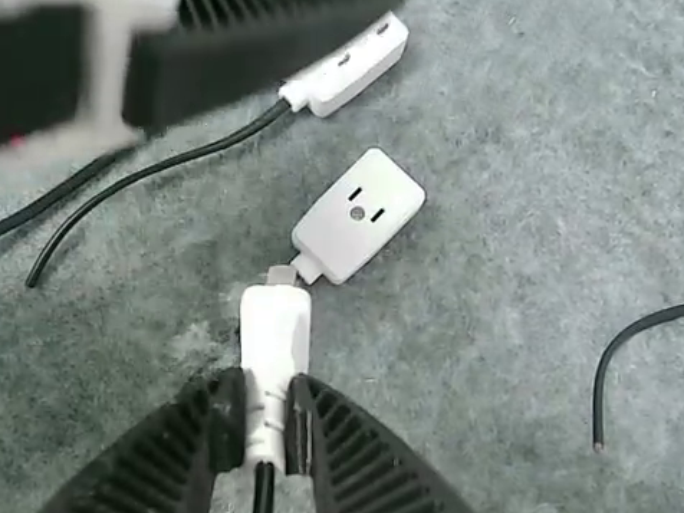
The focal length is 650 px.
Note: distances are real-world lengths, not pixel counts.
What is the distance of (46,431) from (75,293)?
5.2cm

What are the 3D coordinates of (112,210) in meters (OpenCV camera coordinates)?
(-0.091, -0.018, 0.256)

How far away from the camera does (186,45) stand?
98mm

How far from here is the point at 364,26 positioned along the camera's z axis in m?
0.13

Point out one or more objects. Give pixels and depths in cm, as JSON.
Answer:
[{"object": "grey mat", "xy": [558, 131], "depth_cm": 29.2}, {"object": "held plug", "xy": [275, 326], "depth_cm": 13.8}]

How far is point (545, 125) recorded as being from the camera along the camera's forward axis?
0.29 metres

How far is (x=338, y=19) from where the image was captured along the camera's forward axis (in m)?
0.12

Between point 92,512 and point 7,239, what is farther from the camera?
point 7,239

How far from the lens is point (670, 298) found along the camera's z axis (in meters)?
0.28

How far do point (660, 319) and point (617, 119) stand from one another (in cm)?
9.0

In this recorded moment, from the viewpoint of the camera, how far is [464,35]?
29.8cm

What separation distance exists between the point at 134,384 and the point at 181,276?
0.04 meters

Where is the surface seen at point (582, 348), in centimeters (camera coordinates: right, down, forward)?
(9.7, 3.7, 26.6)

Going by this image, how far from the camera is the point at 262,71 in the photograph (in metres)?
0.11

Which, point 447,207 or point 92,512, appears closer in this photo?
point 92,512

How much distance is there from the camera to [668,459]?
0.850 feet

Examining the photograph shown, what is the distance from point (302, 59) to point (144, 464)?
74mm

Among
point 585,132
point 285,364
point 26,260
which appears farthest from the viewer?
point 585,132
